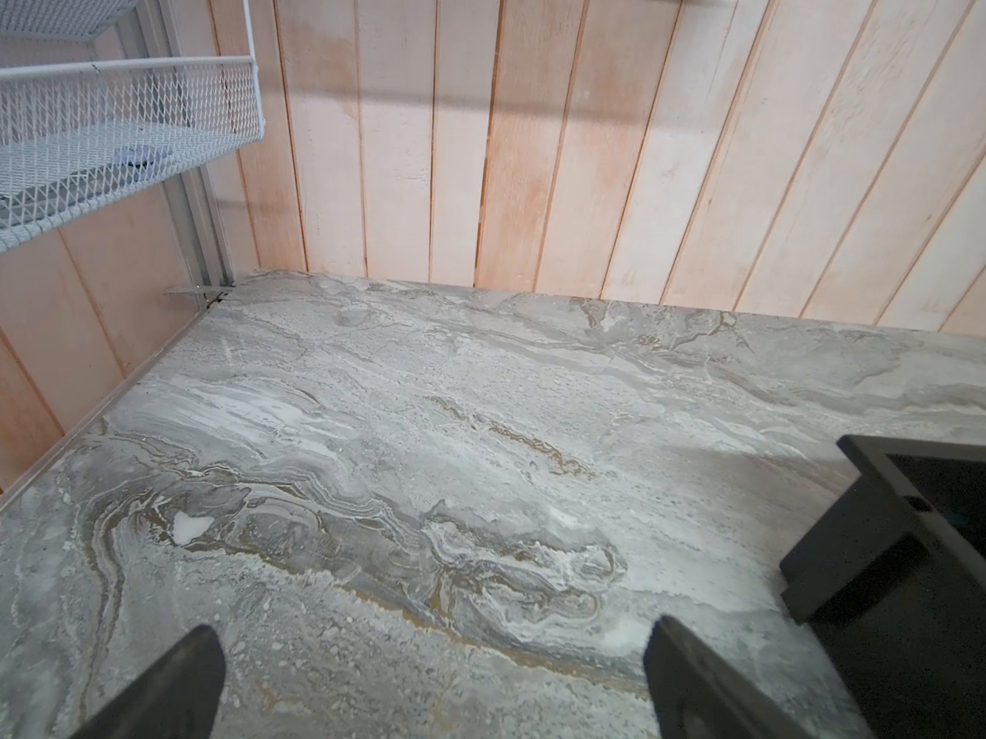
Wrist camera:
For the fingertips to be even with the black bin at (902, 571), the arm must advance 54 millimeters.
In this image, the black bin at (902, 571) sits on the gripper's right.
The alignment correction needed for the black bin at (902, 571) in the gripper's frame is 176 millimeters right and 40 millimeters down.
